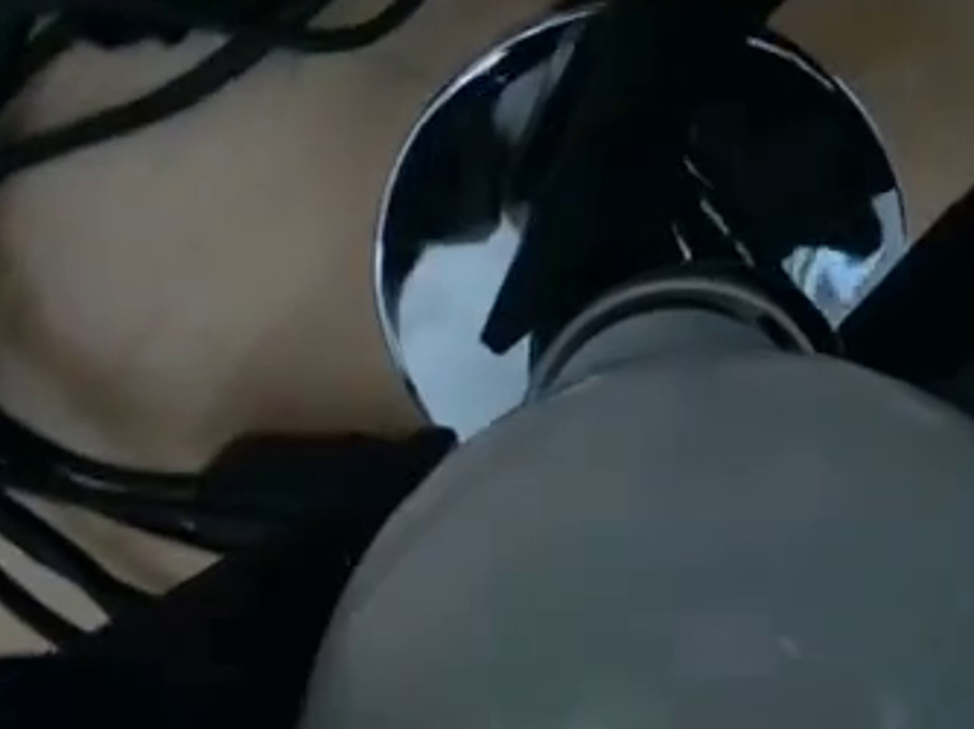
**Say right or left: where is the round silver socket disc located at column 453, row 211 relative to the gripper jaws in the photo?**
left

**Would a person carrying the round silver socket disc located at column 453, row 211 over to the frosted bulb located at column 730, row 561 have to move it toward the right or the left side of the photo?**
right

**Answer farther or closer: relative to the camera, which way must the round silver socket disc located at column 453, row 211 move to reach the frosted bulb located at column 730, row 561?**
closer

